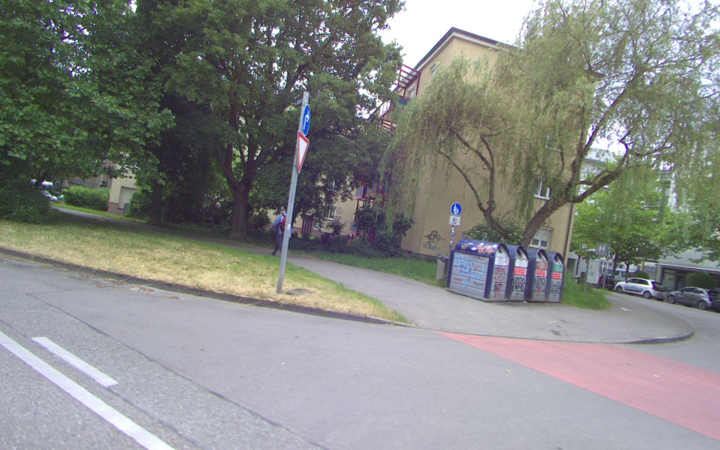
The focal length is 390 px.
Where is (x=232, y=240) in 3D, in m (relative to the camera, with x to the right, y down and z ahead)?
(-6.96, 0.84, 21.63)

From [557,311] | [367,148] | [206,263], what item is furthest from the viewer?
[367,148]

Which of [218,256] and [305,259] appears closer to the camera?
[218,256]

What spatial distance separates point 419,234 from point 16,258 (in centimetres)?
1788

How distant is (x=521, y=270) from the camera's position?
39.6ft

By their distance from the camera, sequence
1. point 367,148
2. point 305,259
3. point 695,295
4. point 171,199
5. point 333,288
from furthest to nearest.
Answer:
point 171,199, point 695,295, point 367,148, point 305,259, point 333,288

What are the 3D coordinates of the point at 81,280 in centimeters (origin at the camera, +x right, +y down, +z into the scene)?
(-512, 99, 733)

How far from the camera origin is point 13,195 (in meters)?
14.6

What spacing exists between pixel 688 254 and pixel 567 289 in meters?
30.9

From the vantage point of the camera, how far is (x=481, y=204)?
1929 centimetres

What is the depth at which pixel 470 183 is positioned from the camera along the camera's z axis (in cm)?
1926

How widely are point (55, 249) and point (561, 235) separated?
80.1 ft

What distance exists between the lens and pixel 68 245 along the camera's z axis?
10560 mm

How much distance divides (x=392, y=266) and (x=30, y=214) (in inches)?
525

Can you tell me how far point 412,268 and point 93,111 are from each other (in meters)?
13.2

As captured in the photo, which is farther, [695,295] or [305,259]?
[695,295]

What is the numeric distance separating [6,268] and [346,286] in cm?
673

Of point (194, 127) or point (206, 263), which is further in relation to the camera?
point (194, 127)

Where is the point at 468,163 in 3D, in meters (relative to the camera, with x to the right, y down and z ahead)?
(6.24, -3.39, 22.70)

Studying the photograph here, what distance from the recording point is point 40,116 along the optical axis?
13.3 metres

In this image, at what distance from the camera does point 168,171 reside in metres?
27.4

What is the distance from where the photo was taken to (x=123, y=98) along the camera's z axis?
607 inches

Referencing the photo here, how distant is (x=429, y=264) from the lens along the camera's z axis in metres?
18.2
